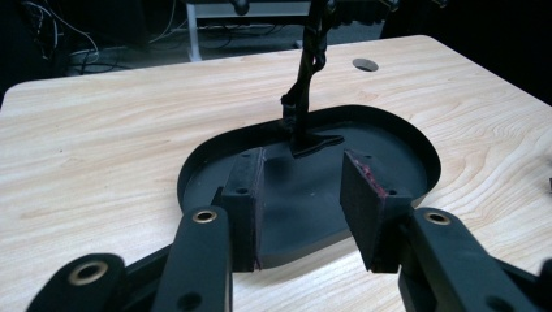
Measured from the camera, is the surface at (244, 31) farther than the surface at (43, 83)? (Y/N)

Y.

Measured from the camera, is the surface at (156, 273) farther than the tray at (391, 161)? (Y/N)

N.

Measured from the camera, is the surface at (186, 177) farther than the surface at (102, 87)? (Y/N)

N.

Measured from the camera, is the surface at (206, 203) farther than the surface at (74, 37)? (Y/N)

N.

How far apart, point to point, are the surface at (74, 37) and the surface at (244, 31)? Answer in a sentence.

In the real scene, the surface at (74, 37) and the surface at (244, 31) are separated by 1022 mm, point to point.

